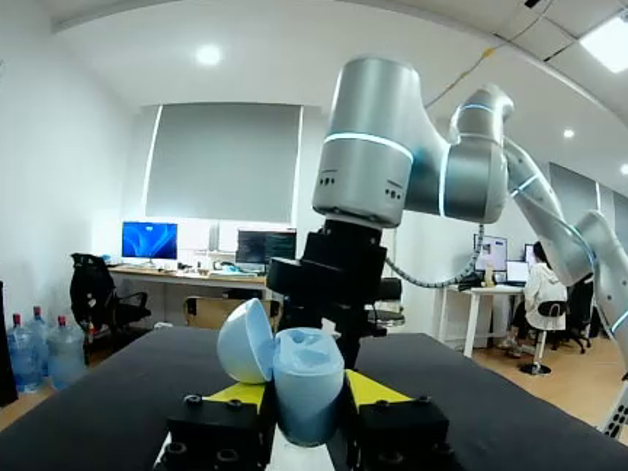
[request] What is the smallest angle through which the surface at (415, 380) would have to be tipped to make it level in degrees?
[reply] Roughly 0 deg.
